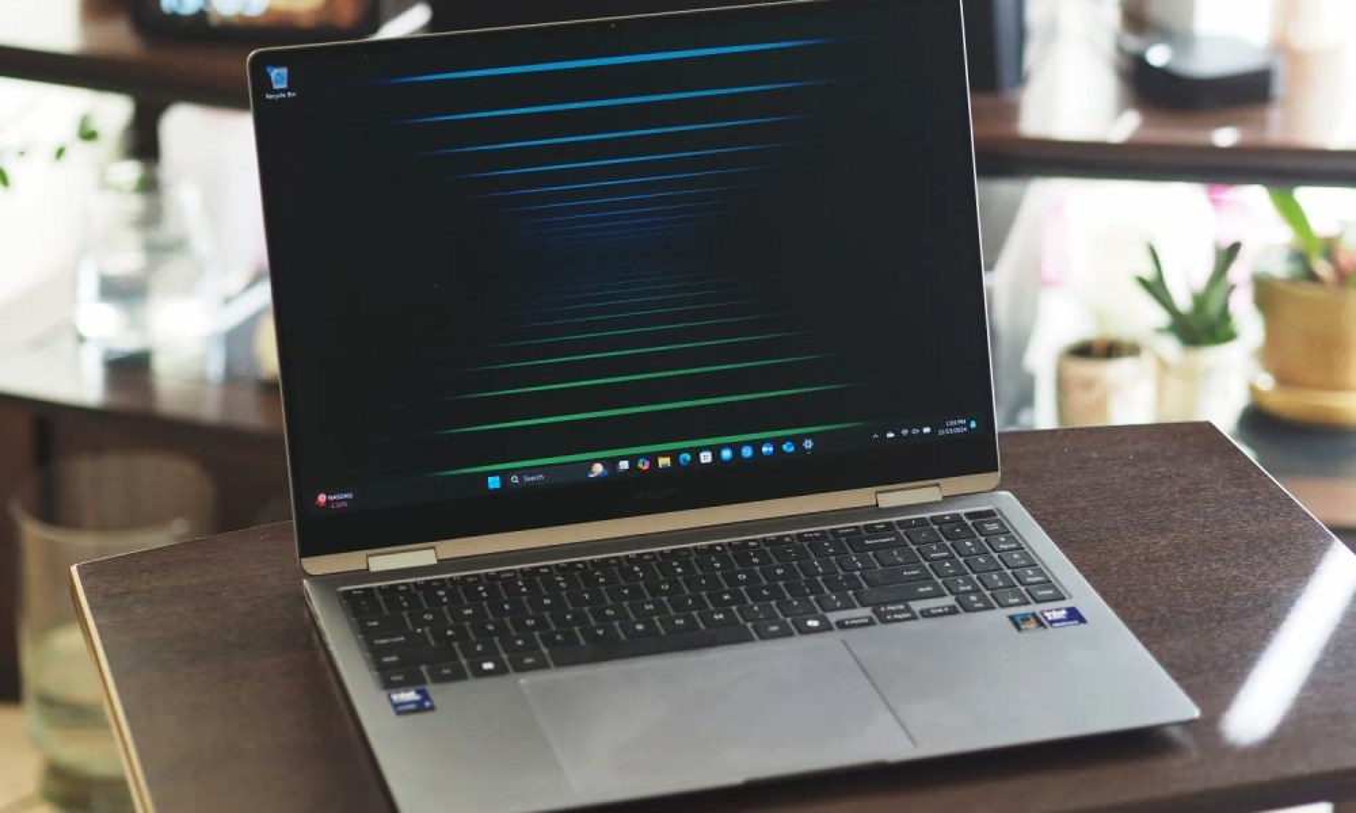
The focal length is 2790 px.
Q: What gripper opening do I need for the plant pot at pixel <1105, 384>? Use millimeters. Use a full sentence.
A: The plant pot at pixel <1105, 384> has a width of 68 millimeters.
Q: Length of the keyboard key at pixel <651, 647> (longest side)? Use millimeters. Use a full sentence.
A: In the real world, the longest dimension of the keyboard key at pixel <651, 647> is about 109 millimeters.
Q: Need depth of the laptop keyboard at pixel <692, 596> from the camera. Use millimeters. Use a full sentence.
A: The range from the camera to the laptop keyboard at pixel <692, 596> is 1322 millimeters.
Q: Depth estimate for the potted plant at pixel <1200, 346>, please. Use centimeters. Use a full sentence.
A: Measured from the camera, the potted plant at pixel <1200, 346> is 192.4 centimeters away.
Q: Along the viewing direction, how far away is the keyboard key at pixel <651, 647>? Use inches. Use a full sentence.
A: From the viewpoint of this photo, the keyboard key at pixel <651, 647> is 50.8 inches away.
